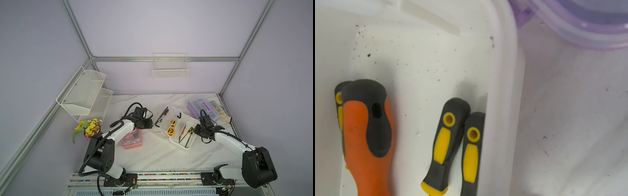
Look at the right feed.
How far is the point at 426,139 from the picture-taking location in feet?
0.57

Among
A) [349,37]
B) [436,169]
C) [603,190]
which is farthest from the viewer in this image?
[349,37]

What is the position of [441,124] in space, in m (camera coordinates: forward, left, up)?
(0.150, 0.018, -0.015)

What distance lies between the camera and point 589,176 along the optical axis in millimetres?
131

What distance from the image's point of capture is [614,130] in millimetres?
124

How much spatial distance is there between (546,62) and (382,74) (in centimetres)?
12.4

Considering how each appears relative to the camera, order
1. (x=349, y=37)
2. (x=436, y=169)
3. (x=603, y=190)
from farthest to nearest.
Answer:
(x=349, y=37) > (x=436, y=169) > (x=603, y=190)

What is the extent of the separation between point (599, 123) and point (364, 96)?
152 mm

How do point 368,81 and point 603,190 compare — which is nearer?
point 603,190

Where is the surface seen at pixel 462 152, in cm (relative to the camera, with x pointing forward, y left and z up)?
(14.7, 0.4, -3.2)

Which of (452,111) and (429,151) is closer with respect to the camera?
(452,111)

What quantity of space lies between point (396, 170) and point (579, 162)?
13.3 centimetres

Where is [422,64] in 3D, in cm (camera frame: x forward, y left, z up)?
(17.0, 3.4, 2.3)

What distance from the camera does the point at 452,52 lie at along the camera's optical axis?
0.528ft

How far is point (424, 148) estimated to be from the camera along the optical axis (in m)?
0.17

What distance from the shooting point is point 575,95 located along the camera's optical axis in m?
0.13

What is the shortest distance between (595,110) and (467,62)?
88mm

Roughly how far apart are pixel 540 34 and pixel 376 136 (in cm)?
12.8

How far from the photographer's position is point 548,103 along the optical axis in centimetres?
13.8

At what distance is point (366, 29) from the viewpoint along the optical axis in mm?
187

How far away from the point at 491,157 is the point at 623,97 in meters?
0.09

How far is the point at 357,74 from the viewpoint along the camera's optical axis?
19.5cm

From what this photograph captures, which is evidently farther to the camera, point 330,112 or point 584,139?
point 330,112
